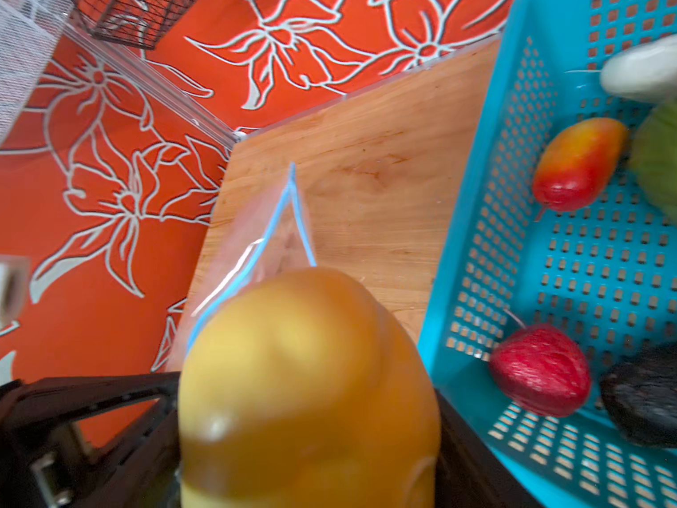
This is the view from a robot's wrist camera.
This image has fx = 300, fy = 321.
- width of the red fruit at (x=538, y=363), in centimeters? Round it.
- 5 cm
